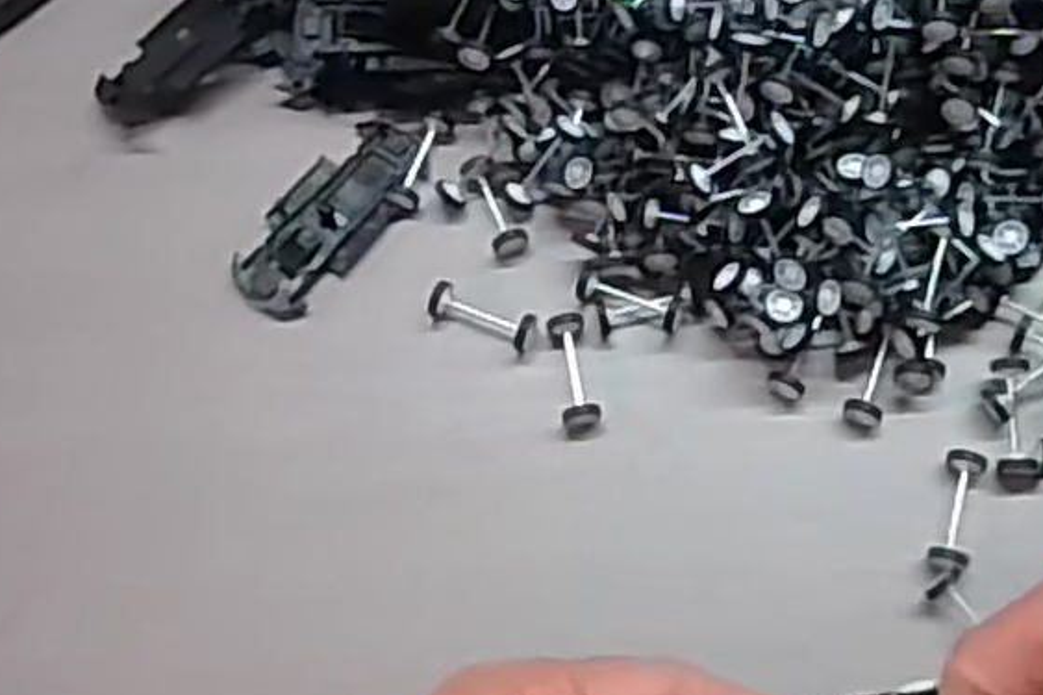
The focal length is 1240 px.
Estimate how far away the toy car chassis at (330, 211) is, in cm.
36.3
